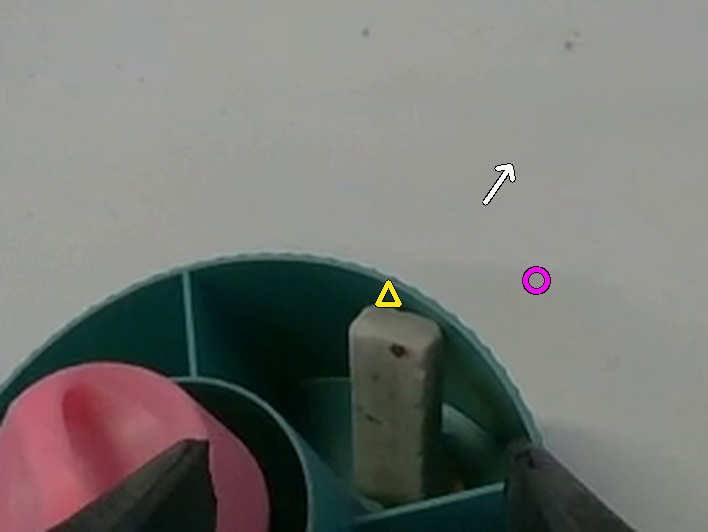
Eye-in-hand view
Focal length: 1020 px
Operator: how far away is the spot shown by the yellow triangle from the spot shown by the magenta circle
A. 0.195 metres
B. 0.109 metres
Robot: B.
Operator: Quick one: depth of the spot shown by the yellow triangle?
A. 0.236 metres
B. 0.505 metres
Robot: A.
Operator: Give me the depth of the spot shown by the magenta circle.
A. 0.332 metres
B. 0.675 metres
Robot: A.
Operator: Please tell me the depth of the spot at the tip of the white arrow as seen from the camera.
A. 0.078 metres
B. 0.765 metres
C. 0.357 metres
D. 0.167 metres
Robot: C.
